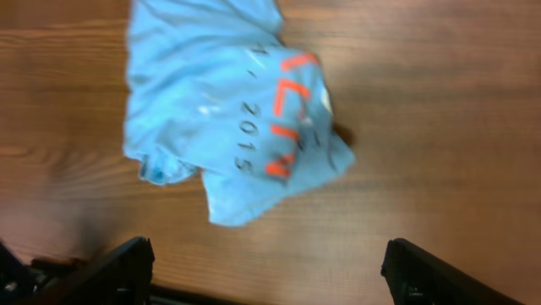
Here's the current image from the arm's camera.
Need depth of the point at (330, 146) from the camera.
275 millimeters
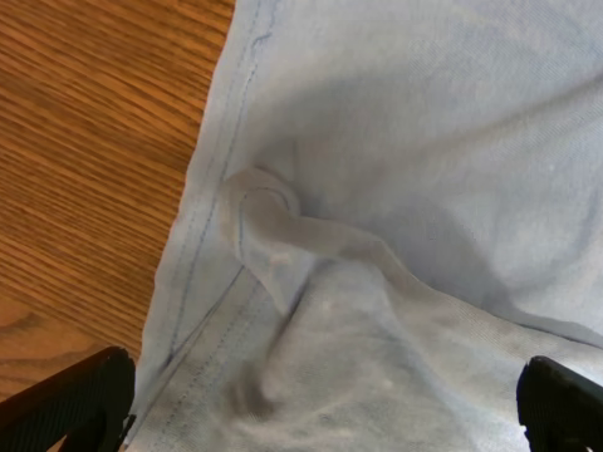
Need depth of the point at (380, 18) from the camera.
151 millimeters
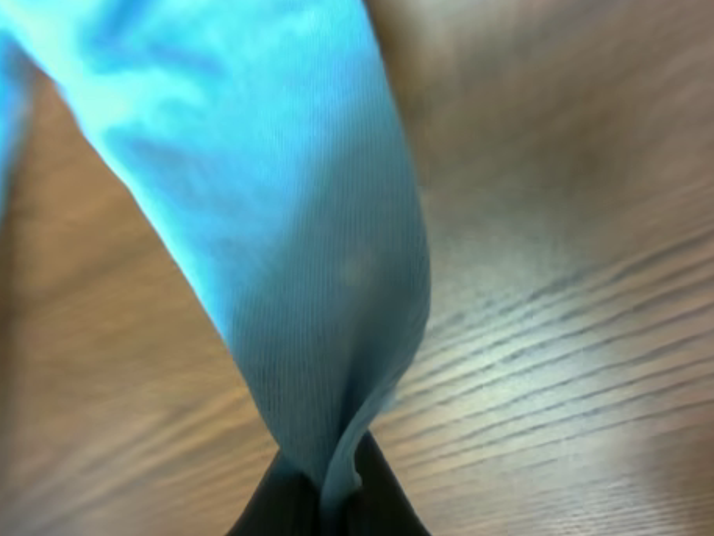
Need depth of the point at (2, 269) from the camera.
250 millimeters
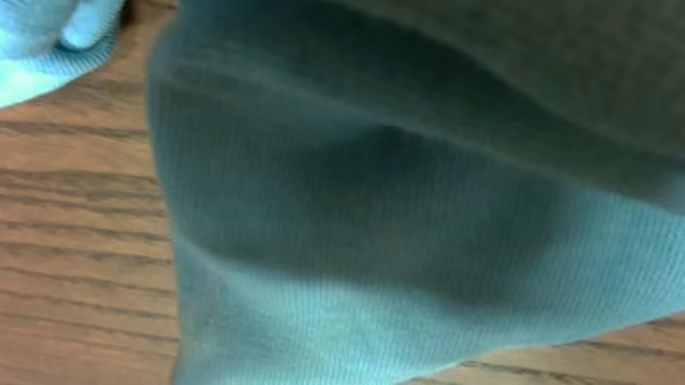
Need depth of the point at (157, 227) from the camera.
137 millimeters
